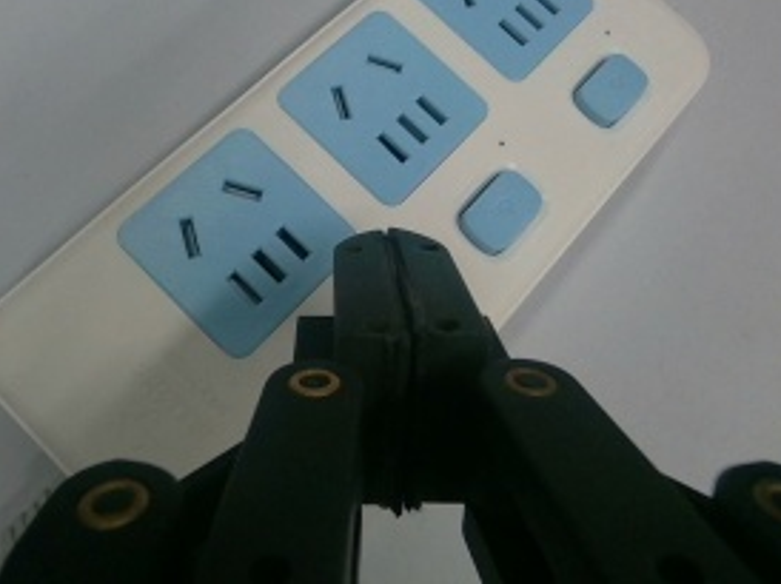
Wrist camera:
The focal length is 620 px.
Estimate the distance between the camera and the power strip. Measure in inches. A rough figure will do. Write numbers in words.
=> Five inches
What's the camera depth reading for the blue button seen at <503, 209> (inches)? A rough figure will do. Write numbers in words.
=> Five inches
